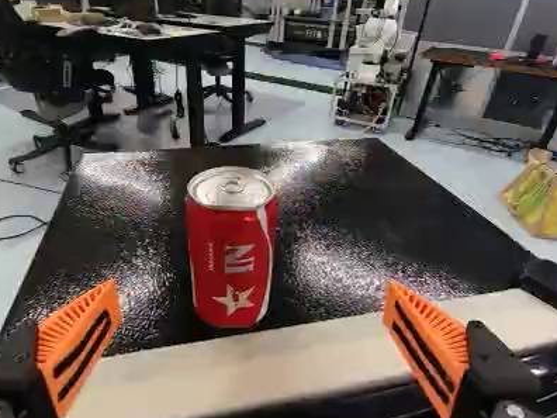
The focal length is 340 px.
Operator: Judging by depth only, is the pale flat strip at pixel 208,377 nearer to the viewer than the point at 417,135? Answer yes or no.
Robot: Yes.
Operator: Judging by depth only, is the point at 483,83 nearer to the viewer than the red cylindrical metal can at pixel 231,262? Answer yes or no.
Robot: No.
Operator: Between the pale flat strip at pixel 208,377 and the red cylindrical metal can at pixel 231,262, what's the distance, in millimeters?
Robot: Around 75mm.
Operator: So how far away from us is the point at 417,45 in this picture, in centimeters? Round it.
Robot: Around 296cm.
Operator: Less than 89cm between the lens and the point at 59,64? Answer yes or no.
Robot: No.
